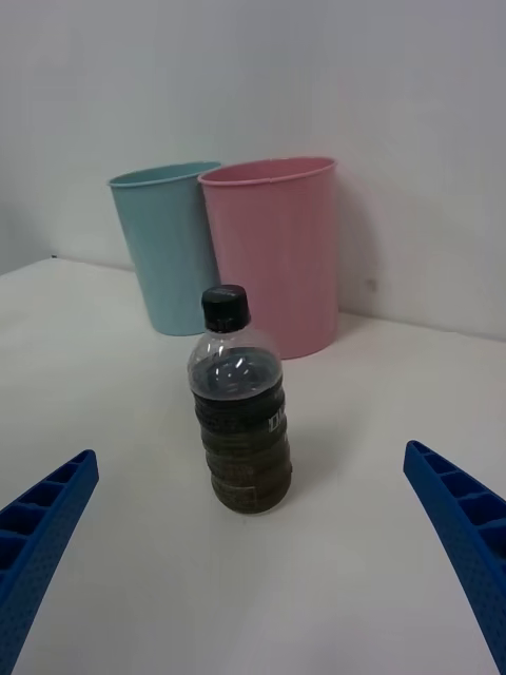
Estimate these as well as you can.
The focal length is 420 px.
Find the depth of the spot at (357,111). Answer in millimetres. No need to be exact. Answer in JSON. Answer: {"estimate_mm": 485}
The spot at (211,643) is how far from the camera (millimetres)? No need to be exact. Answer in JSON. Answer: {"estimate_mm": 260}
What is the depth value of the spot at (295,232) (millimetres)? No need to be exact. Answer in JSON. Answer: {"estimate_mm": 456}
